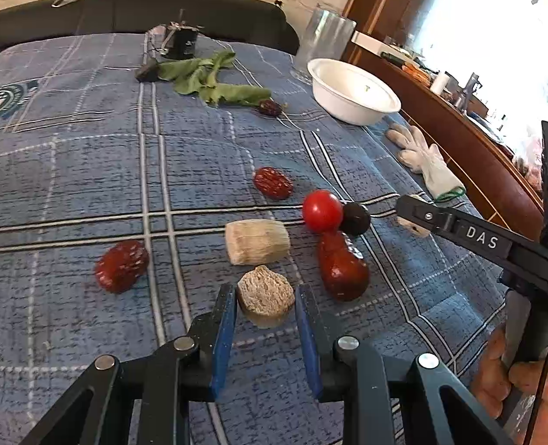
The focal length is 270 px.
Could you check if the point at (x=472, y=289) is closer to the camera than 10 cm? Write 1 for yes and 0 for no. 0
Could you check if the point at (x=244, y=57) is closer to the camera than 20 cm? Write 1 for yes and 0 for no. 0
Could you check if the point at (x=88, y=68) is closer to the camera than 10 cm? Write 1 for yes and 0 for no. 0
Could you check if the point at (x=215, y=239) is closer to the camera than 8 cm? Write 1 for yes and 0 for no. 0
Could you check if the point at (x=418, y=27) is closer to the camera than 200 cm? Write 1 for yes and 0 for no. 1
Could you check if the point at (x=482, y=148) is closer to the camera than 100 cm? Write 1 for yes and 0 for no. 1
